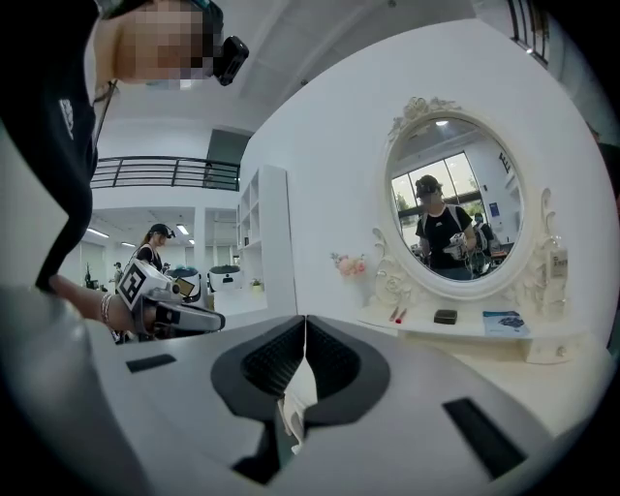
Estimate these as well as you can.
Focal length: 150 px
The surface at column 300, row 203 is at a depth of 107.4 cm.
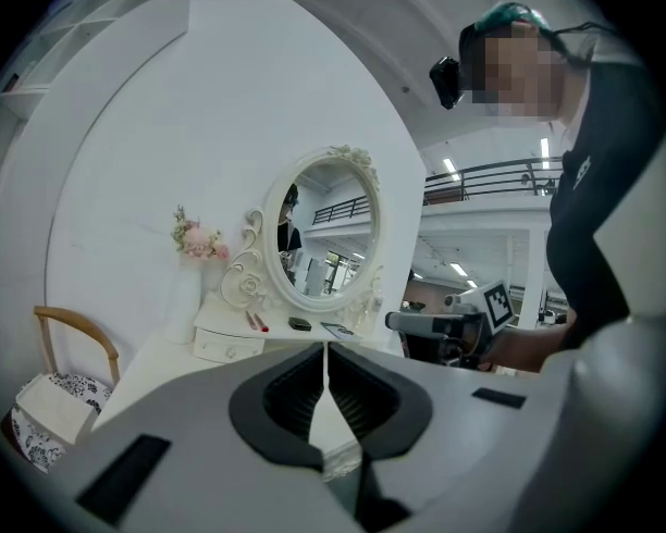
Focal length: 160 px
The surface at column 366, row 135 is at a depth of 69.4 cm.
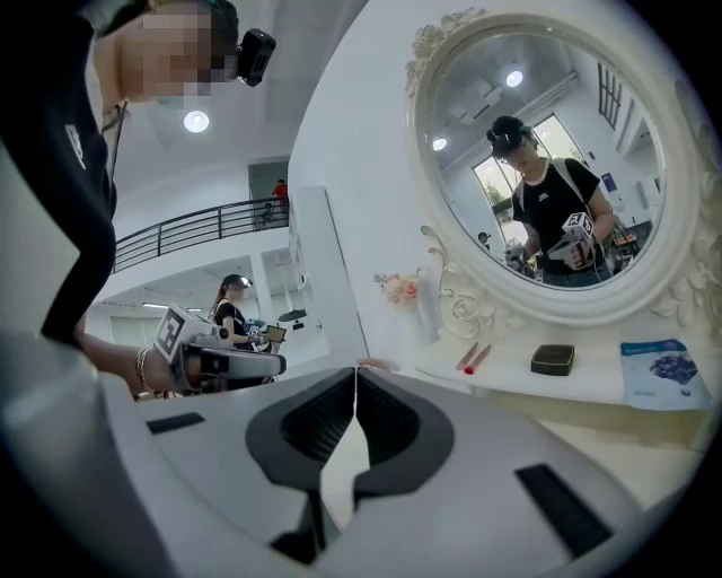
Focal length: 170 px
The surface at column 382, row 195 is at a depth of 60.5 cm.
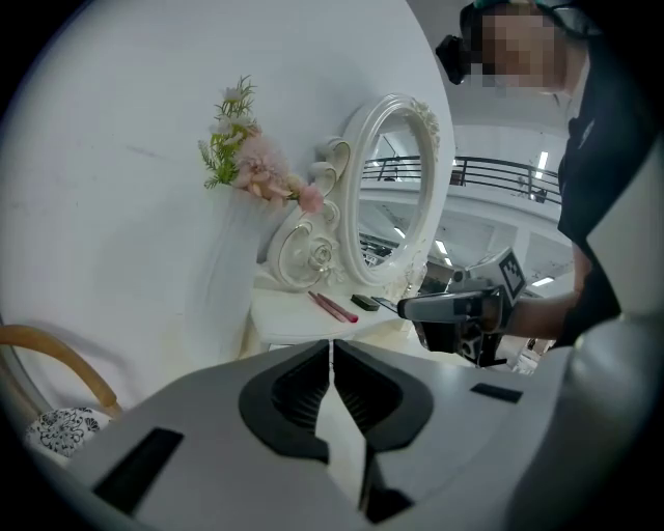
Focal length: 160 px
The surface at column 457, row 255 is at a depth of 395.0 cm.
